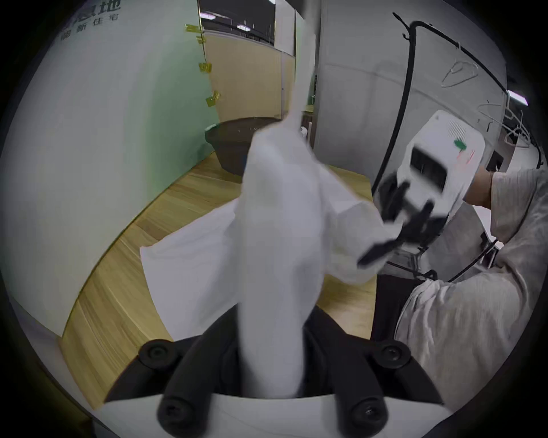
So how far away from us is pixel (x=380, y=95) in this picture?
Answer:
About 56.8 cm.
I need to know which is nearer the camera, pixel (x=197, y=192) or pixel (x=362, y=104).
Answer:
I'd say pixel (x=197, y=192).
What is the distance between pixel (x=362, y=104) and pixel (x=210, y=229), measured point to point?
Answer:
About 94.9 cm apart.
